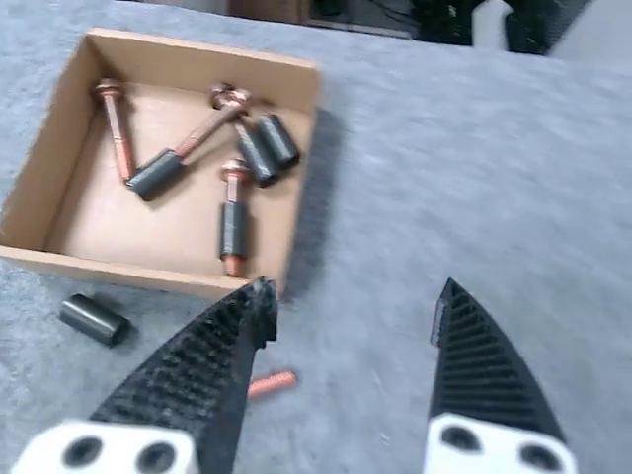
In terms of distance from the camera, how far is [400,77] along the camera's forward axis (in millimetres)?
323

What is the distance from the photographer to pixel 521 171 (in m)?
0.297

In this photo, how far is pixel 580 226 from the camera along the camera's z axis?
284mm

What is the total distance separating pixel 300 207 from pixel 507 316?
14.1cm

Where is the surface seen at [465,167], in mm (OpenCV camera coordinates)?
(103, -42, 298)

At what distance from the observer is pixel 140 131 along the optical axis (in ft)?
1.015

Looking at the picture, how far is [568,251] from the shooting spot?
0.279 metres

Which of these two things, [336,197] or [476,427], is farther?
[336,197]

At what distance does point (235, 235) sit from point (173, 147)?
86 mm

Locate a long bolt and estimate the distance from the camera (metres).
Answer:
[116, 126], 0.298 metres

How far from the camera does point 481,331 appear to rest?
0.360ft

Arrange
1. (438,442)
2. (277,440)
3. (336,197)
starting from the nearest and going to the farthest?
1. (438,442)
2. (277,440)
3. (336,197)

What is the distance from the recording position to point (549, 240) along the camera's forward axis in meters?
0.281

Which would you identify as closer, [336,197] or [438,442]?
[438,442]

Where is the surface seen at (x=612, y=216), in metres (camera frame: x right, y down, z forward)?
(0.193, -0.009, 0.286)

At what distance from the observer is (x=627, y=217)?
0.286 meters

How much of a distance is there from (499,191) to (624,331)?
0.109m

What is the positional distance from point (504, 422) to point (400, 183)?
0.727 ft
